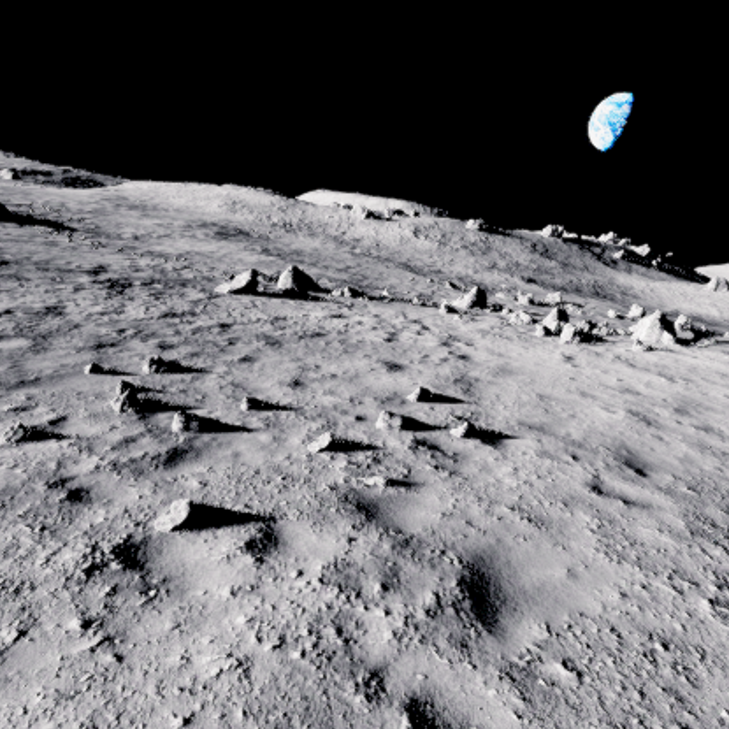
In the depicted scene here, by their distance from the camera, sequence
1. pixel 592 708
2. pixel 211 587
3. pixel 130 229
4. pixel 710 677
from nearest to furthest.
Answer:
pixel 592 708
pixel 710 677
pixel 211 587
pixel 130 229

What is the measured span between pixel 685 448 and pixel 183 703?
25.4ft

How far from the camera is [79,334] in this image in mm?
13936

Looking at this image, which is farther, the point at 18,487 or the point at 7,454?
the point at 7,454

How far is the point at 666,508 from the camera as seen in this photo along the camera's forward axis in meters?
5.97

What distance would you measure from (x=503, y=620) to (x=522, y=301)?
1608 inches

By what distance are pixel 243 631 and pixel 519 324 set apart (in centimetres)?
2272

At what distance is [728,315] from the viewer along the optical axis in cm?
6820

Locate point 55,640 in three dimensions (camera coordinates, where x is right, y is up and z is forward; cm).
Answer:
(-194, -177, 366)

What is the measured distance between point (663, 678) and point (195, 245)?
5520 centimetres

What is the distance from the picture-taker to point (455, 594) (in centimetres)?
424

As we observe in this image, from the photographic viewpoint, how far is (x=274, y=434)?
7774mm

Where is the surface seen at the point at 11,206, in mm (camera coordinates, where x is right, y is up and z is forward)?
(-34673, 15196, 63035)

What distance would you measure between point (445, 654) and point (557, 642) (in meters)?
0.86

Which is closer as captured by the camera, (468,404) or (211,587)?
(211,587)

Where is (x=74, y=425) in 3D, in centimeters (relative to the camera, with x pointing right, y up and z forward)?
(-366, -85, 767)

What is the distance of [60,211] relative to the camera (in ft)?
218

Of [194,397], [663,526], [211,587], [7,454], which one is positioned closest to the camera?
[211,587]

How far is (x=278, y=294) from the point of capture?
28.9m

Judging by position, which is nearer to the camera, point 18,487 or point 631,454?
point 18,487

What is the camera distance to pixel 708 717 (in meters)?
3.07

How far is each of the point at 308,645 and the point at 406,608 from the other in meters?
0.81

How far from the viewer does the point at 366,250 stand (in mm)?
79942
